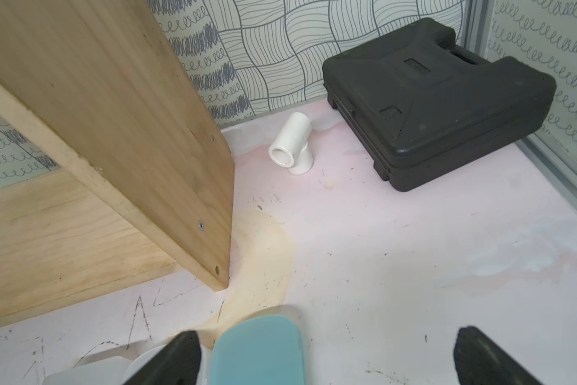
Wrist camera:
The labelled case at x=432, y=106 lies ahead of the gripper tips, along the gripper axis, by 23 cm.
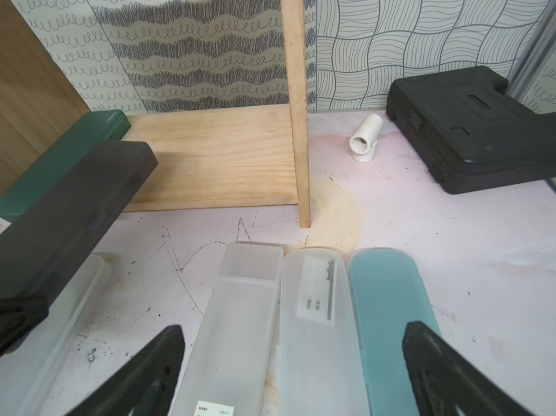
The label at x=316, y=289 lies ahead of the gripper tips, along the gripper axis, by 13 cm.
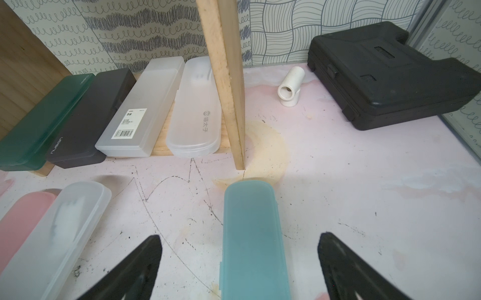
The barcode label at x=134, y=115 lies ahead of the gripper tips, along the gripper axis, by 18 cm.
